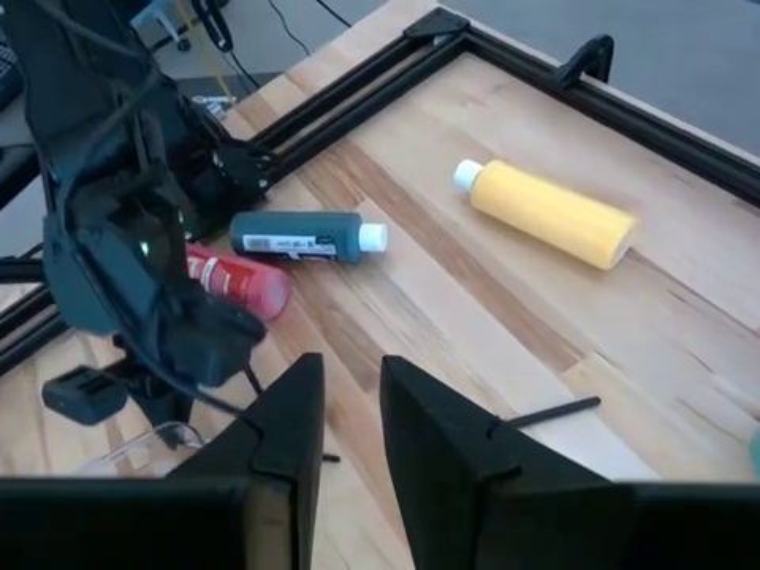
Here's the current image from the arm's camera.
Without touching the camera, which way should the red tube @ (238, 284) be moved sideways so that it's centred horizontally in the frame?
right

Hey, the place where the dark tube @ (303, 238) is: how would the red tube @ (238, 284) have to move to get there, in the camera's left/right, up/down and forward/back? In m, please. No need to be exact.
0.06 m right; 0.05 m up; 0.00 m forward

